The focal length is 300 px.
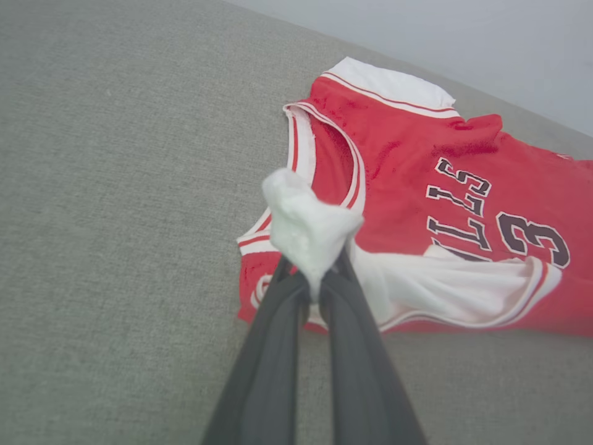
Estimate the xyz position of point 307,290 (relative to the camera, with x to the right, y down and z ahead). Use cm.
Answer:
(0.3, 1.8, 7.9)

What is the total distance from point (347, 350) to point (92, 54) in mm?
338

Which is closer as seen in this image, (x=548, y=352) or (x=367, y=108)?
(x=548, y=352)

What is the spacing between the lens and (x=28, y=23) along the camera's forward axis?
28.8 centimetres

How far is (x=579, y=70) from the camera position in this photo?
1.795 ft

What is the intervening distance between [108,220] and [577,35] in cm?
80.3

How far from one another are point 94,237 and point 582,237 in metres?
0.438

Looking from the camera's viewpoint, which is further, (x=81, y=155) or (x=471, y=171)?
(x=471, y=171)

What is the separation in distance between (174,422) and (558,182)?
1.440ft

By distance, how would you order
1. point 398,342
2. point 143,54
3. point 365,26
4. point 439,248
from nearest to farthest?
point 398,342, point 439,248, point 143,54, point 365,26

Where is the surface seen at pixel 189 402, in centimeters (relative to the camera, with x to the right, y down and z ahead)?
(-5.8, 9.7, 17.0)

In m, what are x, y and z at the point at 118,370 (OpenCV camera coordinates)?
(-0.094, 0.078, 0.168)

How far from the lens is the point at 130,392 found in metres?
0.166

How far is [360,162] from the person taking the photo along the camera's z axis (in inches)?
10.24

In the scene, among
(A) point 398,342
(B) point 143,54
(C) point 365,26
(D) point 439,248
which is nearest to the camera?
(A) point 398,342

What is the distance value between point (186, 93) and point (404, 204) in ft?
0.698

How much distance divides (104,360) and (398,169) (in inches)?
9.65

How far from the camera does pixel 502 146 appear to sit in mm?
331

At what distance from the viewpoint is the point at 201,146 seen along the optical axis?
0.242 m

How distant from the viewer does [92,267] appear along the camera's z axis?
186mm

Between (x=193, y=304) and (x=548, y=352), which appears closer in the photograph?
(x=193, y=304)

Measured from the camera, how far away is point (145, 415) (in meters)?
0.164

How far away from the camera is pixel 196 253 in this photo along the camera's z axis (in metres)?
0.201
